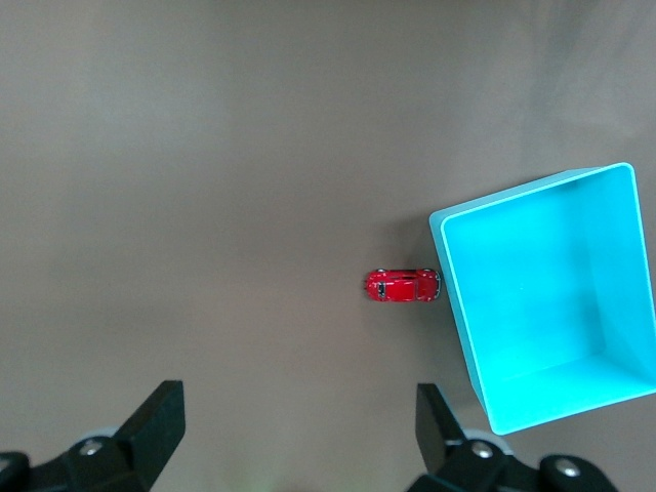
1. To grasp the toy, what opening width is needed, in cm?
4.6 centimeters.
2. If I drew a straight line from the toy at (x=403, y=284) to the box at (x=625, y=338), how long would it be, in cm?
33.7 centimeters.
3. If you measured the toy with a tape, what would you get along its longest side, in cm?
11.1 centimeters.
